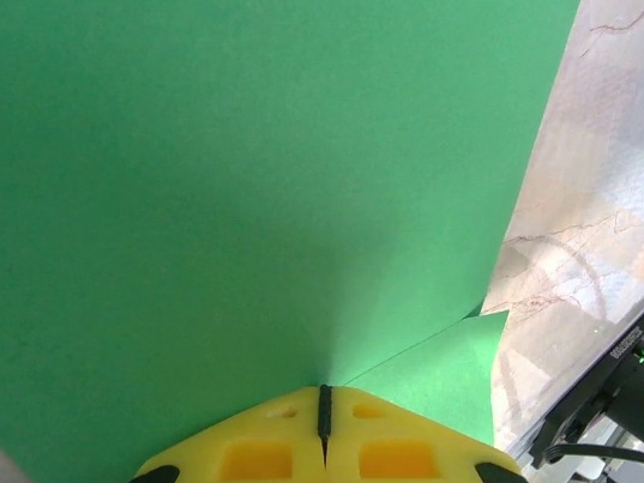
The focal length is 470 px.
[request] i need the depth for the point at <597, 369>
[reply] 33.7 cm
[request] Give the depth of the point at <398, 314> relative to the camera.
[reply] 9.9 cm
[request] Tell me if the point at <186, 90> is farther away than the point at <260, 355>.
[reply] No
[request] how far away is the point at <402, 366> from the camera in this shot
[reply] 11.1 cm
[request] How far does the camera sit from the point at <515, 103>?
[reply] 8.7 cm
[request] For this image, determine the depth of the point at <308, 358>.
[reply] 8.5 cm
